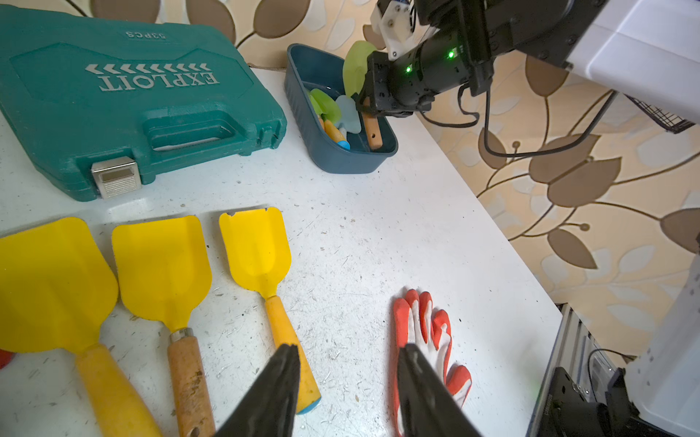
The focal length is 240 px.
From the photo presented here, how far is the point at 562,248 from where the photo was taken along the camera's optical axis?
0.59 m

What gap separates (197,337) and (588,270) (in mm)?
772

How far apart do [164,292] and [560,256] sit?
78.0cm

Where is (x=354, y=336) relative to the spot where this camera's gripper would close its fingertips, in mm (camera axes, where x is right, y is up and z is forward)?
(7, -85, 202)

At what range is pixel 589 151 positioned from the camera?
518mm

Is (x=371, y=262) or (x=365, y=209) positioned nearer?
(x=371, y=262)

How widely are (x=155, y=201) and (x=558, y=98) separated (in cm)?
75.8

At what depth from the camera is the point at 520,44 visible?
21.0 centimetres

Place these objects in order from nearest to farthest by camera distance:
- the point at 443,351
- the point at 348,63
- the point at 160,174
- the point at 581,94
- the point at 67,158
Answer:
the point at 67,158, the point at 160,174, the point at 443,351, the point at 348,63, the point at 581,94

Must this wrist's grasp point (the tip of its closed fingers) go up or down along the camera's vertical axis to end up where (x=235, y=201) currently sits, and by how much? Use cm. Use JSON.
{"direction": "up", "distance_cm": 6.9}

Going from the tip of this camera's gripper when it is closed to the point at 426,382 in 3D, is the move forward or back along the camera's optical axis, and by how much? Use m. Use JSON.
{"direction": "back", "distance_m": 0.025}

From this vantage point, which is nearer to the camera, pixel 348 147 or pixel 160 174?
pixel 160 174

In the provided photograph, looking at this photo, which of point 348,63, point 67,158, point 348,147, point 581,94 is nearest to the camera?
point 67,158

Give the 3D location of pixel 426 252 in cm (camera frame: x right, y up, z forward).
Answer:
(13.8, -5.8, 43.6)

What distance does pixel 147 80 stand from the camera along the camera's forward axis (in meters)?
0.27

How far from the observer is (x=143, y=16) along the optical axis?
1.137 ft

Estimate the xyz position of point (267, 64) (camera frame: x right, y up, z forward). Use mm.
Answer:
(-167, 294, 499)

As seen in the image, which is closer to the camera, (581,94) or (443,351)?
(443,351)

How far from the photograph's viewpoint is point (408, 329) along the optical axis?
0.32 m

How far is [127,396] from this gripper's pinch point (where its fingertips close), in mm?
194

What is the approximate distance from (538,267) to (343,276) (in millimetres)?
587

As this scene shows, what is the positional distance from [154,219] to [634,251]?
83.5 cm

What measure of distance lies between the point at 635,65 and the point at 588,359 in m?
0.60

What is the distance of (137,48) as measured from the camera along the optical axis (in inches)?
10.97

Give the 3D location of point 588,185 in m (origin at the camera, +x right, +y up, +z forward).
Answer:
(0.523, 0.067, 0.532)

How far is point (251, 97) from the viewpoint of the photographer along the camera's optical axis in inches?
12.93

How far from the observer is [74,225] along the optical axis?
8.05 inches
